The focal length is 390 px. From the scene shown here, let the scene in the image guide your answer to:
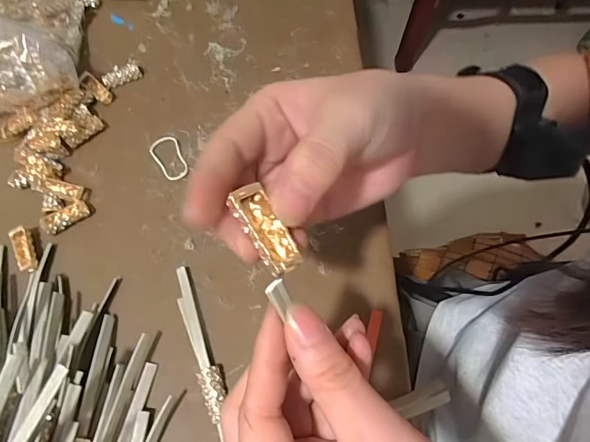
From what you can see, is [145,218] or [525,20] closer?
[145,218]

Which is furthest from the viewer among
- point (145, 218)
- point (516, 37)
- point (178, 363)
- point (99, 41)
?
point (516, 37)

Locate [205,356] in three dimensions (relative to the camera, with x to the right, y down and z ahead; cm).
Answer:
(-6.2, 9.3, 26.1)

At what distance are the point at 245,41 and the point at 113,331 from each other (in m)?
0.31

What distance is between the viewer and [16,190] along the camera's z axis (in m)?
0.32

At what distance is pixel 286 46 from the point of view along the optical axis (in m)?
0.41

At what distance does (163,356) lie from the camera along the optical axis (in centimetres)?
26.5

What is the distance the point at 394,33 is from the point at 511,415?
1.62 m

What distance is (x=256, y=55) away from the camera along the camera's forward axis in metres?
0.41

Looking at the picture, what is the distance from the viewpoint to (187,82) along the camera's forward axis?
38.3 centimetres

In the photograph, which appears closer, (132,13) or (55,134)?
(55,134)

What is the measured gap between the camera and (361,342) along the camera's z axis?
0.534ft

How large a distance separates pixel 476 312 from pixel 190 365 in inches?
12.19

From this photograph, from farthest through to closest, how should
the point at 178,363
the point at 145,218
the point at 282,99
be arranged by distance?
the point at 145,218, the point at 178,363, the point at 282,99

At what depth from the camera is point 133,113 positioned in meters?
0.36

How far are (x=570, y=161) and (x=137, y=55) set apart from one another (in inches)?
14.85

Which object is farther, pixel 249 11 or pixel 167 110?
pixel 249 11

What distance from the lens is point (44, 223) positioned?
0.984ft

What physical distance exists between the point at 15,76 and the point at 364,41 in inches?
59.49

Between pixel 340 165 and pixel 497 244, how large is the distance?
55.6 cm

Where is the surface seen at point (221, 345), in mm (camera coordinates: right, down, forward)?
(-53, 89, 271)

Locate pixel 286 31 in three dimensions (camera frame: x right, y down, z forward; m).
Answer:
(-0.010, -0.192, 0.422)

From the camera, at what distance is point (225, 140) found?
0.553ft
